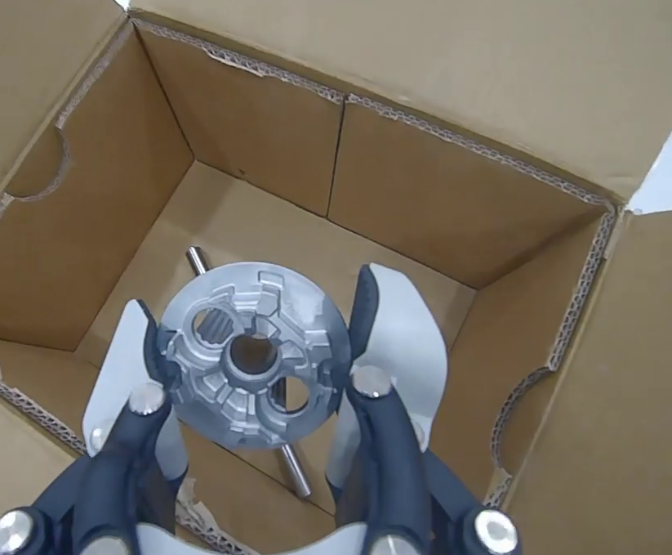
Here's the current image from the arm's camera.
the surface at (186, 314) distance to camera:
112 mm
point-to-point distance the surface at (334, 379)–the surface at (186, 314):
48 mm
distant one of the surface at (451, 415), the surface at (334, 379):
the surface at (451, 415)
